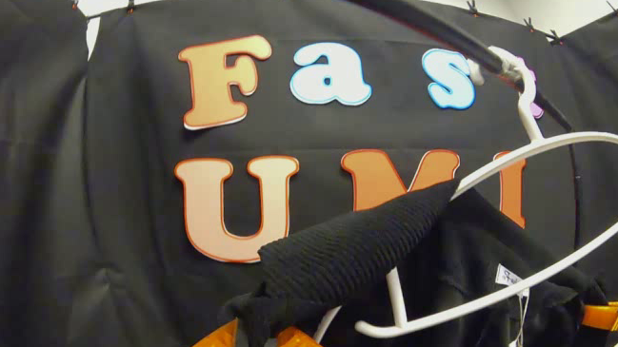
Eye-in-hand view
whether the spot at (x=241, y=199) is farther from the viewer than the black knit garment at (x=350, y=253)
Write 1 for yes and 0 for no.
1
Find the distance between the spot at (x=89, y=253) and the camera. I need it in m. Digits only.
0.665
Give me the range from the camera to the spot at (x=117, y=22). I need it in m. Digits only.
0.852
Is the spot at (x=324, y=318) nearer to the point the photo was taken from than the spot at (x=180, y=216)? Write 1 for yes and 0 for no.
1
